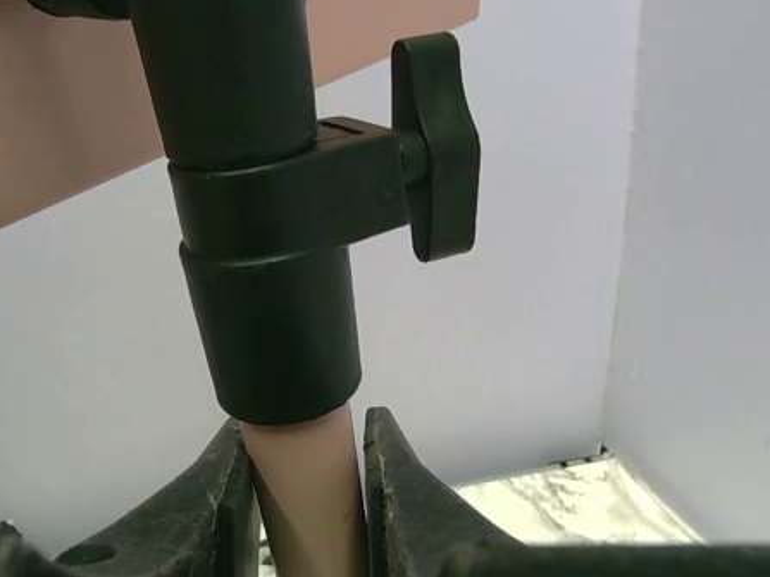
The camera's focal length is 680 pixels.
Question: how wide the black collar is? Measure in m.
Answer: 0.024 m

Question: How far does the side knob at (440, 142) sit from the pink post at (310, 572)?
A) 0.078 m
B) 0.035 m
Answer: A

